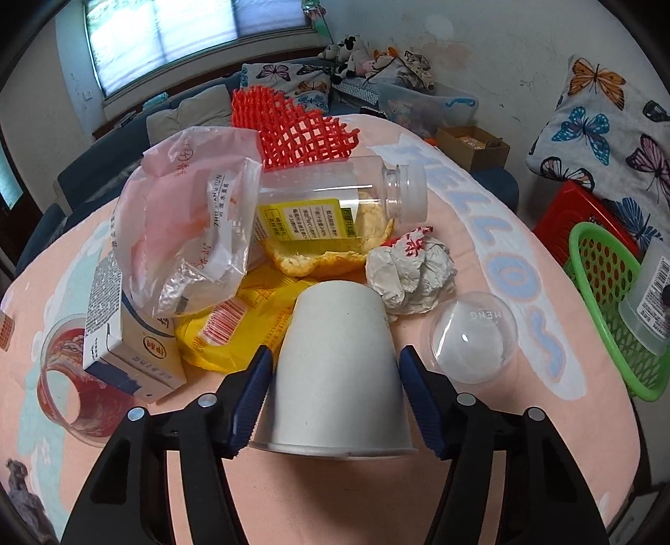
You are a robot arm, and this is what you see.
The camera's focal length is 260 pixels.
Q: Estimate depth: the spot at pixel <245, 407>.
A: 7.5 centimeters.
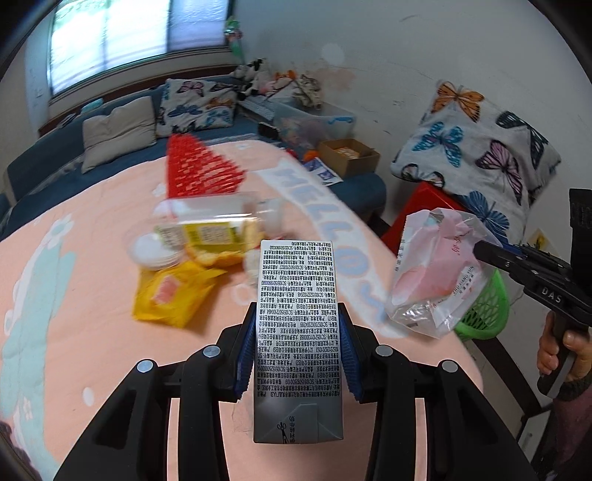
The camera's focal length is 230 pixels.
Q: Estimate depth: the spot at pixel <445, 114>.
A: 57.8 centimeters.
